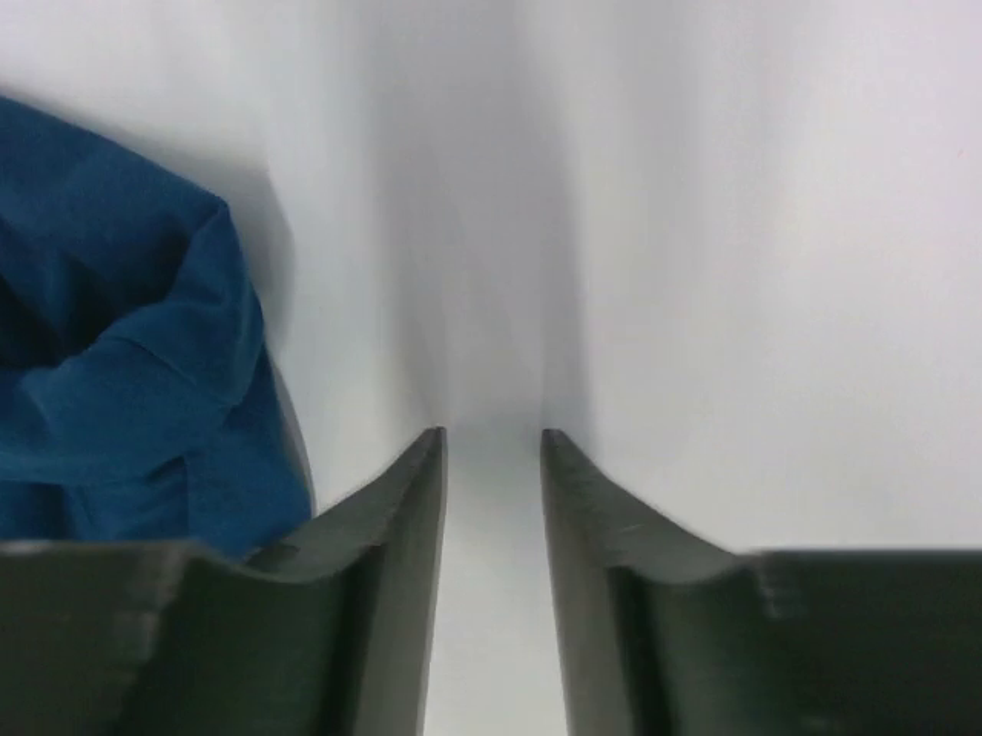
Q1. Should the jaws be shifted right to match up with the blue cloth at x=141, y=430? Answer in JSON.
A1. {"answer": false}

